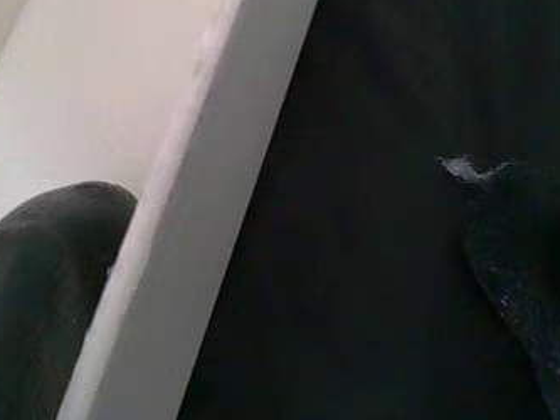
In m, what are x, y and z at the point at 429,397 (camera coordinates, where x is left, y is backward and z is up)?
(-0.020, -0.094, -0.026)

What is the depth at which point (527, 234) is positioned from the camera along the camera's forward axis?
0.09 m

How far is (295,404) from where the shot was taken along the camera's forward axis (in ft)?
0.32

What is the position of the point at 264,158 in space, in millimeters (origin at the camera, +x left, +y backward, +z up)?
(2, -113, 9)

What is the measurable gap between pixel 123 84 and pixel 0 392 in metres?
0.08

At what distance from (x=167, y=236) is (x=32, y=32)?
8.4cm

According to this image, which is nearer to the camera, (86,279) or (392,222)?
(86,279)

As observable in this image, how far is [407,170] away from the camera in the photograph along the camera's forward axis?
0.352 ft

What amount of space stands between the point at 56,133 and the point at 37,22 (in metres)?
0.03

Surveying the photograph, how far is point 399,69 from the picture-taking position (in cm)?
11.4

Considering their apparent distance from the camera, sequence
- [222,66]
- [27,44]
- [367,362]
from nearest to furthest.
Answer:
[222,66] < [367,362] < [27,44]

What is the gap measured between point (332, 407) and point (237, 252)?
1.09 inches

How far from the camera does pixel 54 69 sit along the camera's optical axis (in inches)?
5.17

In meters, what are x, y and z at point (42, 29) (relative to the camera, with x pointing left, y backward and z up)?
(0.049, -0.136, 0.037)

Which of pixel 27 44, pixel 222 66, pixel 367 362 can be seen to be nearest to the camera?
pixel 222 66

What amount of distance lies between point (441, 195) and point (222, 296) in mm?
37

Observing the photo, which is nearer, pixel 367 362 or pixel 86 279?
pixel 86 279

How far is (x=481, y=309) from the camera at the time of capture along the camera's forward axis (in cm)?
9.8

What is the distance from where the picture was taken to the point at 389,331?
0.10 meters

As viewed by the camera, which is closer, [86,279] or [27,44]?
[86,279]

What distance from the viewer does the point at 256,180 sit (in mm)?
111

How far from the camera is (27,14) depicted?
13.8 centimetres
